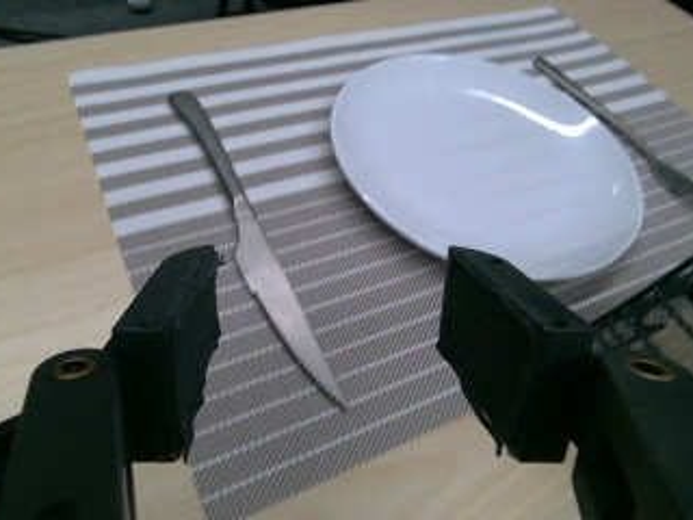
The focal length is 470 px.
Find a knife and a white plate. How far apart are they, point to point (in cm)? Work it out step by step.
Knife: at (256, 258), depth ≈ 25.3 cm
White plate: at (486, 165), depth ≈ 30.8 cm
Difference across the image ≈ 15.9 cm
Depth difference = 30.8 - 25.3 = 5.5 cm
Straight-line distance = √(difference across the image² + depth difference²) = √(15.9² + 5.5²) = 16.8 cm
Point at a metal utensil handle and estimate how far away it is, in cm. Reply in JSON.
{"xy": [182, 100], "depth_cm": 31.6}
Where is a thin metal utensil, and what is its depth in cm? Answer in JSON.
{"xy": [678, 185], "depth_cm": 32.2}
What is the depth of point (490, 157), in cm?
31.3
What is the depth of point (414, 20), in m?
0.416
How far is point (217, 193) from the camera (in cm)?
27.7
